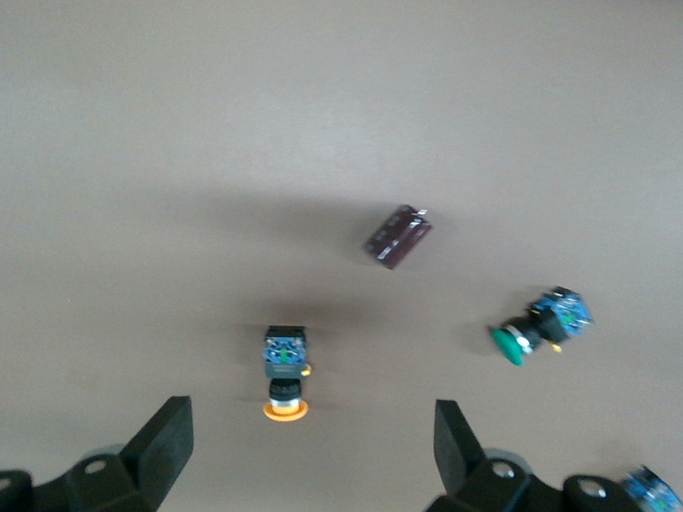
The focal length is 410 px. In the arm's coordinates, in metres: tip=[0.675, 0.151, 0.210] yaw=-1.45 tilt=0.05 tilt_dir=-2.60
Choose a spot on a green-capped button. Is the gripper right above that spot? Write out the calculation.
Green-capped button: at (534, 328)
Going straight down, the gripper lands at: (325, 286)
Offset right in the picture ~ 0.183 m
Offset up in the picture ~ -0.035 m
Picture right, in the arm's axes = (cos(yaw), sin(yaw)) = (cos(-1.45), sin(-1.45)) = (0.121, -0.993)
Picture up, in the arm's axes = (-sin(yaw), cos(yaw)) = (0.993, 0.121)
Move = offset right * picture right + offset up * picture up = 0.183 * (0.121, -0.993) + (-0.035) * (0.993, 0.121) = (-0.013, -0.186) m
Goal = tip + move = (0.675, 0.151) + (-0.013, -0.186) = (0.662, -0.035) m
Distance to move = sqrt((-0.013)**2 + (-0.186)**2) = 0.186 m
Lined up (within 0.02 m)? 0.186 >= 0.02, so no
